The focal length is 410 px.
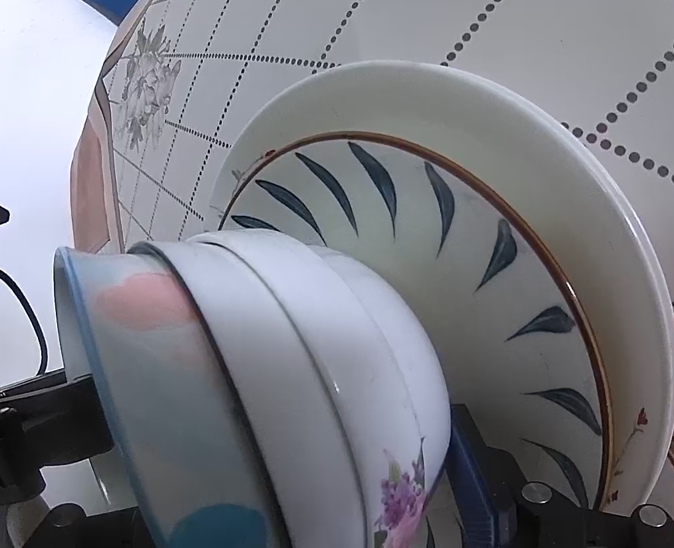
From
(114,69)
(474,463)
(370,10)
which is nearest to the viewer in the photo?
(474,463)

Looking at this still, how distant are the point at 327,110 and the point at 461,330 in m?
0.076

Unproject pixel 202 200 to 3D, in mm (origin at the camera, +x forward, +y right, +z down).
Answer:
(272, -93, -52)

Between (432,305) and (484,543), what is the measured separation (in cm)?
7.1

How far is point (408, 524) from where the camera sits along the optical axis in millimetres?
83

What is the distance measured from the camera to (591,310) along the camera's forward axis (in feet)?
0.238

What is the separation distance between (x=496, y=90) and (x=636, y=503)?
0.338 ft

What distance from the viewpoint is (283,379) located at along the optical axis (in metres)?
0.071

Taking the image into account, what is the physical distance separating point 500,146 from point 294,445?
0.240 ft

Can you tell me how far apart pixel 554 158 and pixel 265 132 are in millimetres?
100

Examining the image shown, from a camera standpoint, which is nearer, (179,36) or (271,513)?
(271,513)

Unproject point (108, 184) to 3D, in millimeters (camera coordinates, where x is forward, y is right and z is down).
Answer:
(458, -290, -119)

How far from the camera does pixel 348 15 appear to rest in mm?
156

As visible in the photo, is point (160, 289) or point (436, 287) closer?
point (160, 289)

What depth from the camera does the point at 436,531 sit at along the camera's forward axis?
0.430 ft

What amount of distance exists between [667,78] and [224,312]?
13.0cm

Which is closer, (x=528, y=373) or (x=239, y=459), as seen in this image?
(x=239, y=459)

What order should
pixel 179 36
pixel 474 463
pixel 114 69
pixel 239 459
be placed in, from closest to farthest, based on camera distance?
pixel 239 459, pixel 474 463, pixel 179 36, pixel 114 69

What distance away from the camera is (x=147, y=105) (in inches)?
13.13

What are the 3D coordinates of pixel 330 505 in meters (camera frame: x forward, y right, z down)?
(0.068, -0.002, 0.043)

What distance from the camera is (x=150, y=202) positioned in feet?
1.147

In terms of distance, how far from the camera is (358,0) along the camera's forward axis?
0.151m

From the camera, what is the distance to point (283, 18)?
0.185 m
